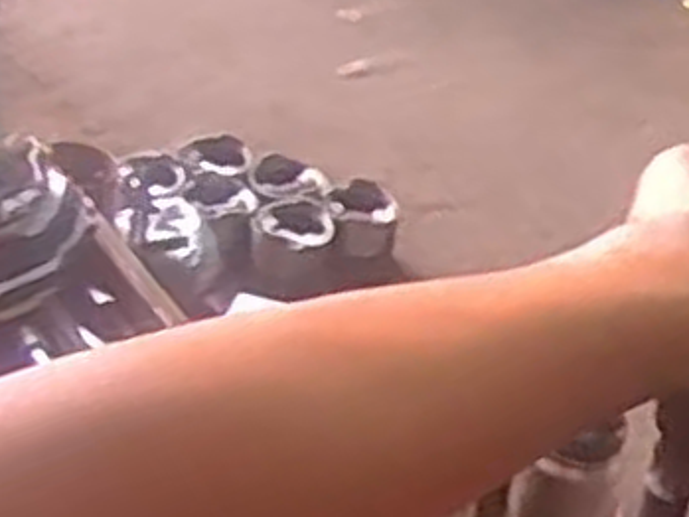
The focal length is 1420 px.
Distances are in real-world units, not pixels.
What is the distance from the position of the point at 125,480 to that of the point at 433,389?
0.091 m

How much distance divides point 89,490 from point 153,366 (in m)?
0.038

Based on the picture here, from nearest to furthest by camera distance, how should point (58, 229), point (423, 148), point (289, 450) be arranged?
point (289, 450)
point (58, 229)
point (423, 148)

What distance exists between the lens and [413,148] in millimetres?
2000

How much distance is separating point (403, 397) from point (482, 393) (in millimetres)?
23

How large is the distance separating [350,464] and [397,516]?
2.1 cm

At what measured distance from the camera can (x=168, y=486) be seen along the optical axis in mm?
332

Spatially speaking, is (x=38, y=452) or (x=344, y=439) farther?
(x=344, y=439)

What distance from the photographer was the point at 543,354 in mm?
391

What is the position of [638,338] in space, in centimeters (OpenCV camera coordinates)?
(8.3, 2.3, 40.7)

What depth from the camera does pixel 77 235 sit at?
94.1cm

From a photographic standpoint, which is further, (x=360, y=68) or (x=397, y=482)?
(x=360, y=68)

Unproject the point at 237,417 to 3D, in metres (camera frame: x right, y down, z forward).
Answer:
(-0.026, 0.039, 0.346)

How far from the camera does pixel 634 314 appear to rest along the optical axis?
16.14 inches

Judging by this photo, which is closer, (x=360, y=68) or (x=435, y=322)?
(x=435, y=322)

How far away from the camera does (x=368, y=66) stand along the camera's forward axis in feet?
7.018

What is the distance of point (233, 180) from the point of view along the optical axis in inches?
65.51

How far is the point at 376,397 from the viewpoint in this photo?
1.209 ft

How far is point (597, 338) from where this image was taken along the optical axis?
40.1 centimetres

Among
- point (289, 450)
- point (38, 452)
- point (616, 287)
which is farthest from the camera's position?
point (616, 287)

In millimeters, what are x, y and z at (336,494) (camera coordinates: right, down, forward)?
(-2, 60, 359)

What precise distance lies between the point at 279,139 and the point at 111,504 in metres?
1.723
